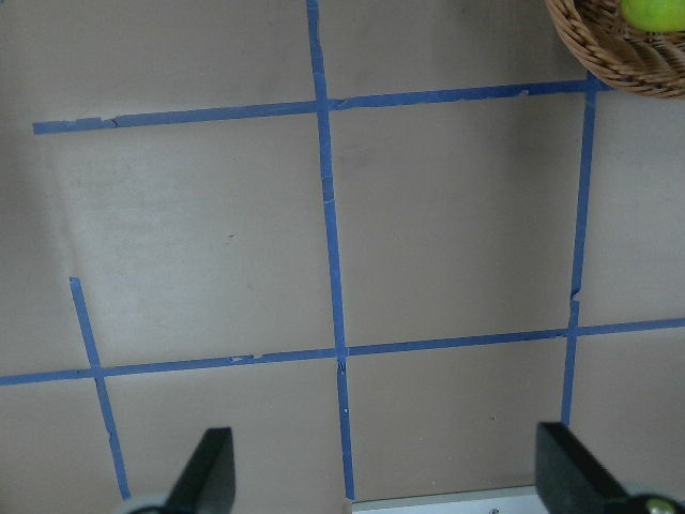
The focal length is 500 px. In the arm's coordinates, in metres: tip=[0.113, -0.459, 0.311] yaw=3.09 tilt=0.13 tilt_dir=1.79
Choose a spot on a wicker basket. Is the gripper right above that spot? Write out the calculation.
Wicker basket: at (636, 61)
Going straight down, the gripper lands at: (345, 240)
Error right in the image ≈ 0.225 m
Error up in the image ≈ 0.146 m
Image right, in the arm's axes = (cos(yaw), sin(yaw)) = (cos(3.09), sin(3.09)) = (-0.999, 0.052)
Image up, in the arm's axes = (-sin(yaw), cos(yaw)) = (-0.052, -0.999)
Move = error right × image right + error up × image up = 0.225 × (-0.999, 0.052) + 0.146 × (-0.052, -0.999) = (-0.232, -0.134) m
Target = tip + move = (0.113, -0.459) + (-0.232, -0.134) = (-0.119, -0.593) m
Length of the move = √((-0.232)² + (-0.134)²) = 0.268 m
Lined up (within 0.02 m)? 0.268 ≥ 0.02, so no
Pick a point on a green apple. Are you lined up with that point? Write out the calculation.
Green apple: at (657, 18)
Going straight down, the gripper lands at: (345, 240)
Error right in the image ≈ 0.225 m
Error up in the image ≈ 0.172 m
Image right, in the arm's axes = (cos(yaw), sin(yaw)) = (cos(3.09), sin(3.09)) = (-0.999, 0.052)
Image up, in the arm's axes = (-sin(yaw), cos(yaw)) = (-0.052, -0.999)
Move = error right × image right + error up × image up = 0.225 × (-0.999, 0.052) + 0.172 × (-0.052, -0.999) = (-0.234, -0.160) m
Target = tip + move = (0.113, -0.459) + (-0.234, -0.160) = (-0.121, -0.619) m
Length of the move = √((-0.234)² + (-0.160)²) = 0.283 m
Lined up (within 0.02 m)? 0.283 ≥ 0.02, so no
